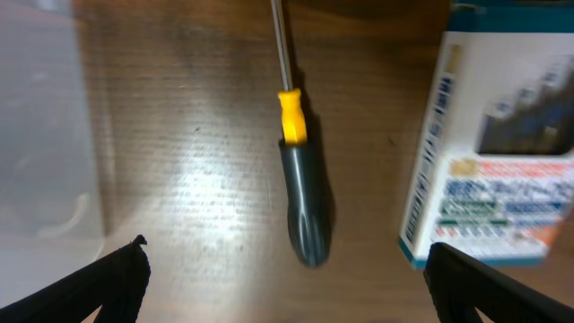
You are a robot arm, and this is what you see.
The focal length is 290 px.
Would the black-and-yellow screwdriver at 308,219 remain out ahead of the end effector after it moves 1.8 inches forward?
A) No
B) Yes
B
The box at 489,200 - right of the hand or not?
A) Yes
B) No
A
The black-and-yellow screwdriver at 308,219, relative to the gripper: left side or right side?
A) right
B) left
A
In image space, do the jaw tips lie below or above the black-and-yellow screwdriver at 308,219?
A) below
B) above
A
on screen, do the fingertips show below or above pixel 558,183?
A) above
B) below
B
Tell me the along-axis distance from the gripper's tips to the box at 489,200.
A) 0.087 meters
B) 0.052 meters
B
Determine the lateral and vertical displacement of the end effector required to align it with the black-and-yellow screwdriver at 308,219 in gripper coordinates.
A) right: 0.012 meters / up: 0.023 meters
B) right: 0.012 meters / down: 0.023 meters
B
